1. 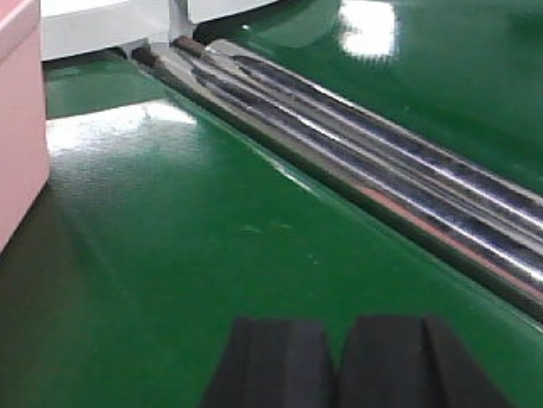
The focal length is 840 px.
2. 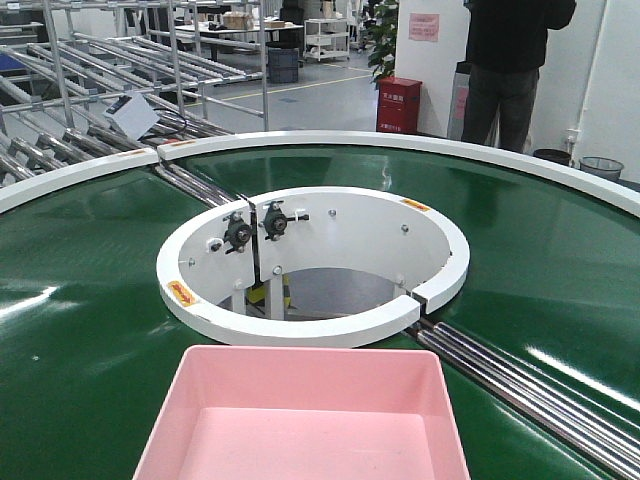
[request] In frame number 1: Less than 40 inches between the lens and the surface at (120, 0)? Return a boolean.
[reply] true
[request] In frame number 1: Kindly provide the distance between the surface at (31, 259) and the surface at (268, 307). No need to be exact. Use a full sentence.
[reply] The Euclidean distance from the surface at (31, 259) to the surface at (268, 307) measures 5 inches.
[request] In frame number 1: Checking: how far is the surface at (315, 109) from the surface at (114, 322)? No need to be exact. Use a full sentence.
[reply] Measured point to point, the surface at (315, 109) and the surface at (114, 322) are 9 inches apart.
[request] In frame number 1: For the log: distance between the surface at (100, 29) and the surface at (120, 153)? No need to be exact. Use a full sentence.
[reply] The surface at (100, 29) and the surface at (120, 153) are 6 inches apart.
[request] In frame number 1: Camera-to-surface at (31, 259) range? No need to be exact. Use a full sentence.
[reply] In camera coordinates, the surface at (31, 259) has a depth of 16 inches.
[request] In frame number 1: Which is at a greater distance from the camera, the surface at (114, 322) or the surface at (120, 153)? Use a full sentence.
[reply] In terms of distance to the camera, between the surface at (114, 322) and the surface at (120, 153) the larger belongs to the surface at (120, 153).
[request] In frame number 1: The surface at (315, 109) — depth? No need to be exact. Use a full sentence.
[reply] Along the camera's viewing axis, the surface at (315, 109) is 21 inches out.
